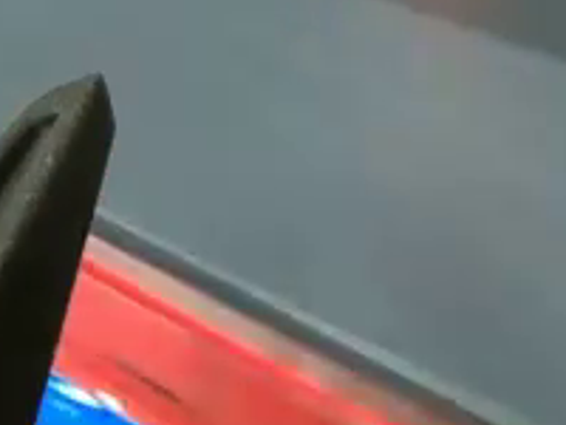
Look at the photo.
What's the distance from my viewpoint to the point at (544, 338)? -> 9.4 inches
The point at (558, 185) is how far from the camera? -> 10.7 inches
What distance separates the point at (355, 41) from the camera? -> 12.8 inches
Report the depth value at the point at (541, 174). -> 10.9 inches
So how far away from us is the point at (18, 18) in this picture? -> 13.8 inches
distance camera the point at (284, 361) -> 10.5 inches
Distance between the point at (355, 41) and the point at (284, 361) please -> 4.7 inches
Camera-to-point at (191, 117) range? -> 12.1 inches
